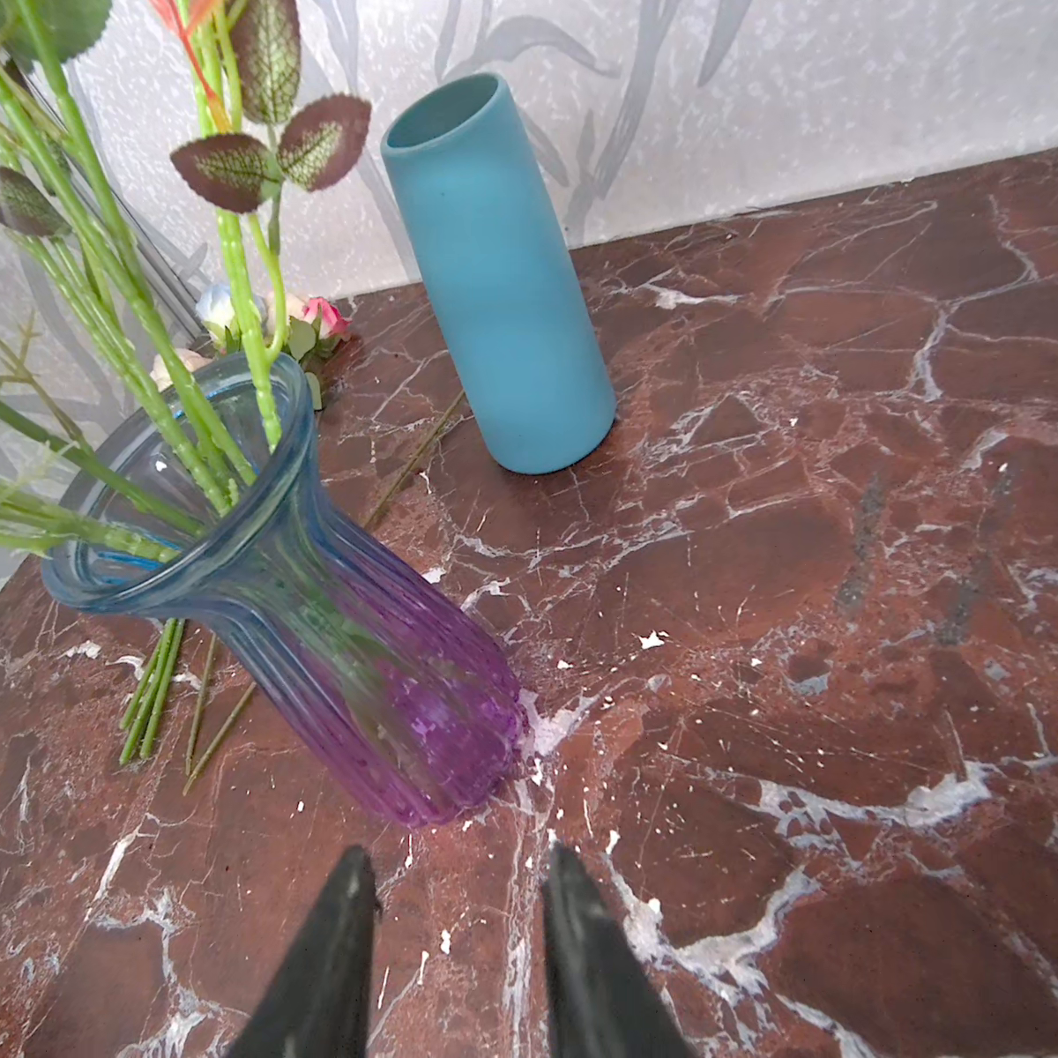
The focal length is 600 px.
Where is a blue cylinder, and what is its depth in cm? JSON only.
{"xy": [480, 222], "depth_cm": 30.8}
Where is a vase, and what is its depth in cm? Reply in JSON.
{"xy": [251, 575], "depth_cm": 17.8}
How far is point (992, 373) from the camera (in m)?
0.34
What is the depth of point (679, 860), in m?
0.27
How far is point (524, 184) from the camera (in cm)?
30.9
